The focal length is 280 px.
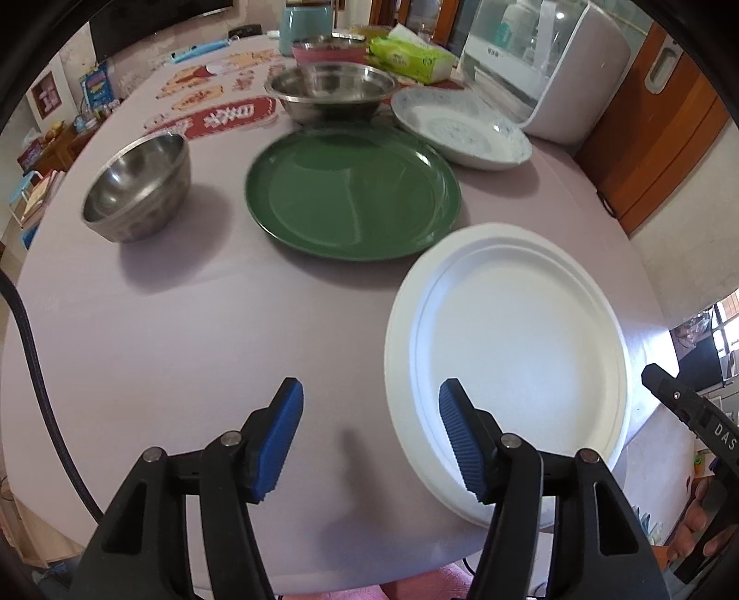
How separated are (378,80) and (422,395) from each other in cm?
35.2

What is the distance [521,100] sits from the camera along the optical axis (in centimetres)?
28.5

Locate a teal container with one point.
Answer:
(304, 23)

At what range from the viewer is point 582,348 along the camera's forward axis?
0.19 m

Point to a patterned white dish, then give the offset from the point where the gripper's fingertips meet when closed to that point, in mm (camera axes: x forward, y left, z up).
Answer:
[457,126], offset (158, -112, 269)

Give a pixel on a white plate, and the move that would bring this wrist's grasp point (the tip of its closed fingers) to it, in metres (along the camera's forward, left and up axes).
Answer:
(508, 360), offset (0.047, -0.097, 0.002)

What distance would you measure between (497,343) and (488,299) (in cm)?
3.4

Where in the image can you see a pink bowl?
(323, 53)

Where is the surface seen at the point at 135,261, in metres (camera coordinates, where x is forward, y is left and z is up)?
(0.176, 0.195, 0.043)

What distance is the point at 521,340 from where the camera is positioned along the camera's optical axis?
184mm

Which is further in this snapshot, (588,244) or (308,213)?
(588,244)

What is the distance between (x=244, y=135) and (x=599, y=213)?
1.539 ft

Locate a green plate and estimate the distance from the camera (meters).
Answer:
[353,194], 0.216 meters

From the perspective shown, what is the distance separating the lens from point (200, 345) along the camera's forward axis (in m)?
0.16

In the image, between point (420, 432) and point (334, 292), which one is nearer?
point (420, 432)

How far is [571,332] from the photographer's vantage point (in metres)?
0.19

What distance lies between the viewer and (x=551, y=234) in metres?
0.24

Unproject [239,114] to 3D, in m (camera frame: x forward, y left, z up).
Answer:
(0.271, 0.164, 0.255)

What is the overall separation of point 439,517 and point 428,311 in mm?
131

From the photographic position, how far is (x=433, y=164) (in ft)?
0.76

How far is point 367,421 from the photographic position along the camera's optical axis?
0.15 m

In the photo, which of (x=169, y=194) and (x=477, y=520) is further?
(x=169, y=194)

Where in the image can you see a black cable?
(34, 369)
